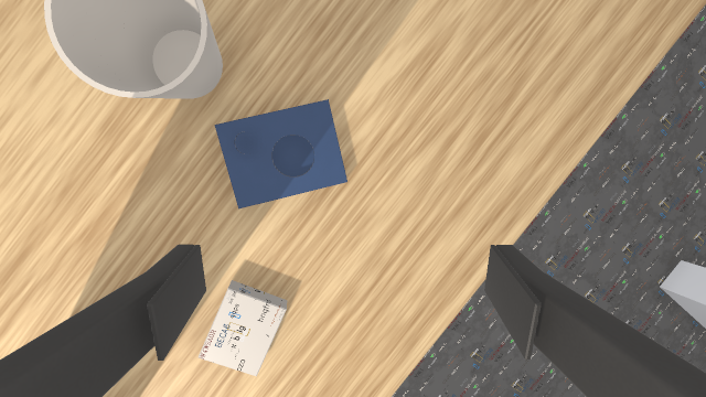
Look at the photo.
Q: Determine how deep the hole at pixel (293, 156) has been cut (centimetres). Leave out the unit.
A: 0.8
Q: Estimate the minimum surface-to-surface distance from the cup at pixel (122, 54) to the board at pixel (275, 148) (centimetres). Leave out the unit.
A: 2.4
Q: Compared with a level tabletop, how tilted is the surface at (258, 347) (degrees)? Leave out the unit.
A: 0
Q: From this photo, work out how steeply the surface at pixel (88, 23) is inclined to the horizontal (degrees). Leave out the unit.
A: 84
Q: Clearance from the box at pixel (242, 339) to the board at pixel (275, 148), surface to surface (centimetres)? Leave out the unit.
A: 6.5
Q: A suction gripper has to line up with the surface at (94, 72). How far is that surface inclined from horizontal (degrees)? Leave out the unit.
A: 84
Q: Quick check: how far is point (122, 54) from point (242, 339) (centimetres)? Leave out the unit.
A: 23.2
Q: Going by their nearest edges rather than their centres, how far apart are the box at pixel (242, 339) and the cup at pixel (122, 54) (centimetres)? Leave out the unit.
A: 15.2
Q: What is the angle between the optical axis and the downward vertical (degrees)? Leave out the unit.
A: 12
